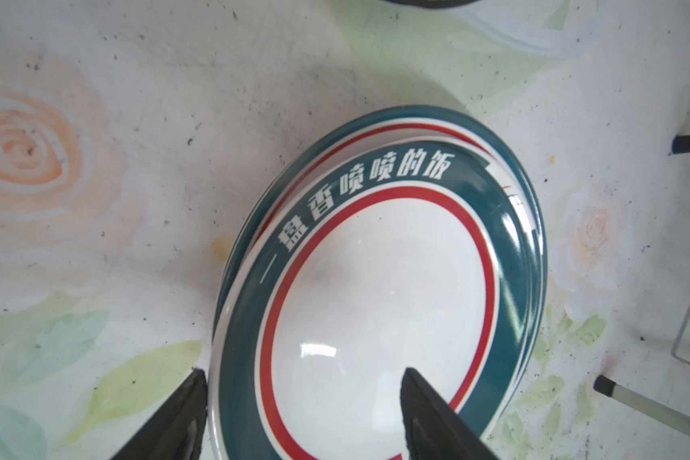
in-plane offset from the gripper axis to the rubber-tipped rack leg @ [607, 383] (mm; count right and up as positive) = (299, -158)
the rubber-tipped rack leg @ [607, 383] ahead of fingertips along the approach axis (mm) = 112
